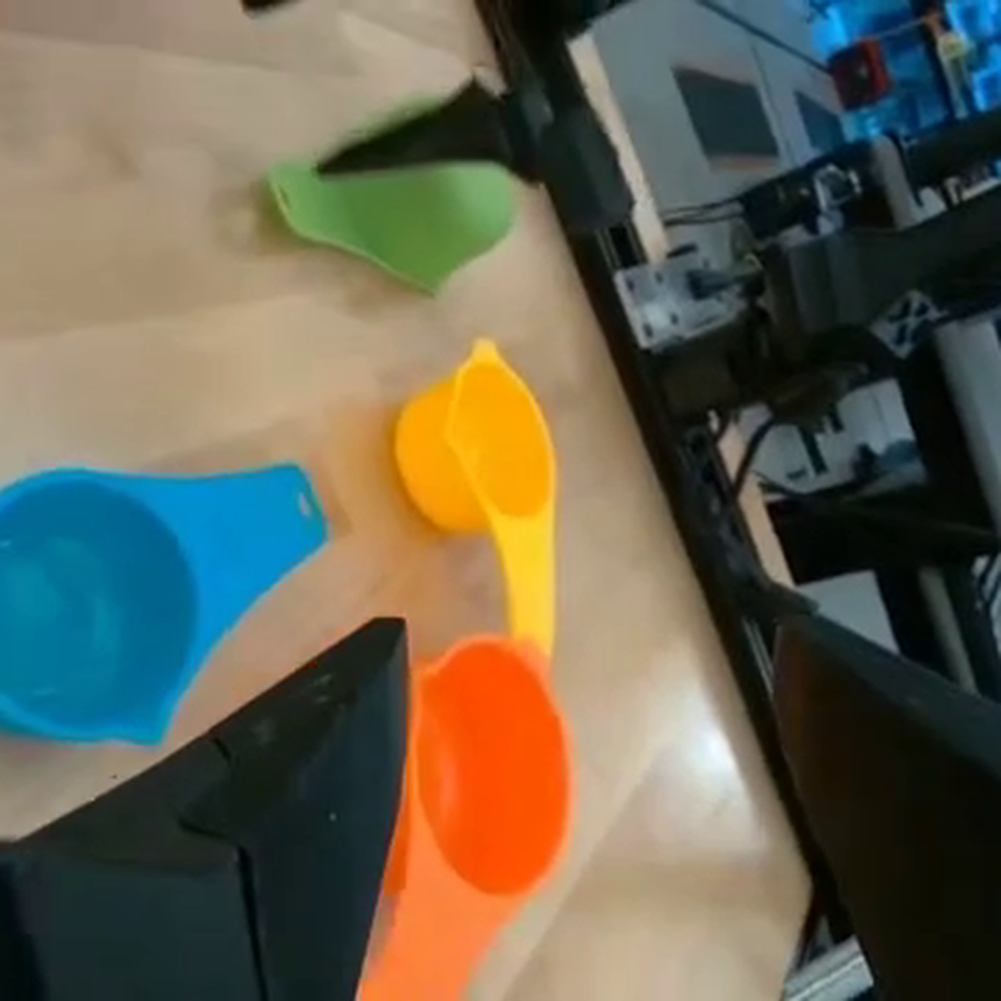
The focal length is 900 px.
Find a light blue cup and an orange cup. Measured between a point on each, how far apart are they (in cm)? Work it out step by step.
Light blue cup: at (101, 571), depth ≈ 24.4 cm
Orange cup: at (485, 774), depth ≈ 34.0 cm
Offset in the image plane ≈ 13.2 cm
Depth offset = 34.0 − 24.4 = 9.6 cm
Distance = √(offset in the image plane² + depth offset²) = √(13.2² + 9.6²) = 16.3 cm
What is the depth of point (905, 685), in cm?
8.4
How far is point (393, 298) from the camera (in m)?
0.409
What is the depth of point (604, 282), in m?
0.567
